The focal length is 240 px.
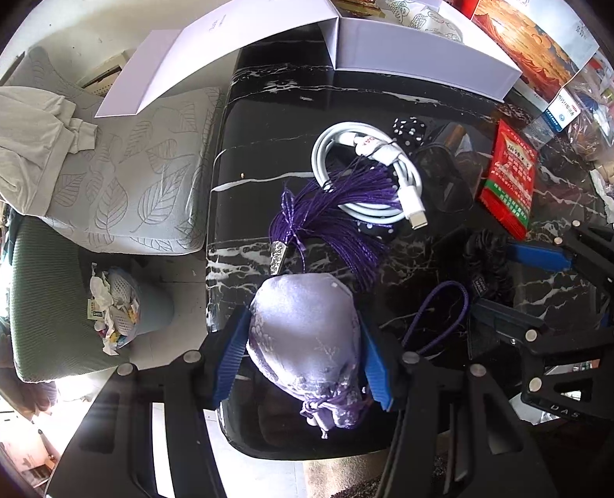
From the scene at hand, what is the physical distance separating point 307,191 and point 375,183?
4.7 cm

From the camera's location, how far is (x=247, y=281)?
0.15 meters

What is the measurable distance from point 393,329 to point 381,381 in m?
0.08

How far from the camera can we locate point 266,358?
0.331ft

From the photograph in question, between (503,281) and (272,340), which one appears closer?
(272,340)

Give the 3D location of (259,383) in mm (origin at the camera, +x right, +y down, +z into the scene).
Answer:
(-32, 92, 143)

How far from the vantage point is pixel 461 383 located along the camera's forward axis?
2.39 inches

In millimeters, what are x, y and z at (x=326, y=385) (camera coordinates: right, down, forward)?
(9, 59, 91)

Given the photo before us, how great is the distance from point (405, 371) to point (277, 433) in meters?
0.12

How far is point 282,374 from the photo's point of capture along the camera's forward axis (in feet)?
0.31

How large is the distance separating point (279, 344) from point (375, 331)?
42 mm

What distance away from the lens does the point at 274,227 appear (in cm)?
16.0

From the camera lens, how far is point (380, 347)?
0.09 meters

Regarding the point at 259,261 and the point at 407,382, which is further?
the point at 259,261

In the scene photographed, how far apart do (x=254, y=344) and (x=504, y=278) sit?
192 mm

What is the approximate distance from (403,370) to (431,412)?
0.02 m

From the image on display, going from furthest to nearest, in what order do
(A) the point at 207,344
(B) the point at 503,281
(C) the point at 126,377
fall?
1. (B) the point at 503,281
2. (A) the point at 207,344
3. (C) the point at 126,377

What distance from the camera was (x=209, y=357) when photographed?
76mm

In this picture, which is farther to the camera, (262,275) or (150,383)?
(262,275)

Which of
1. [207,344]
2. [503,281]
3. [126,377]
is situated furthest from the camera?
[503,281]

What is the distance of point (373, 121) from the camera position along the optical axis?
182mm

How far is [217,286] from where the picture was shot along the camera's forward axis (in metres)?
0.15

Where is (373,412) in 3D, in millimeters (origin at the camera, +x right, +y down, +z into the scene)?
(48, 115, 135)
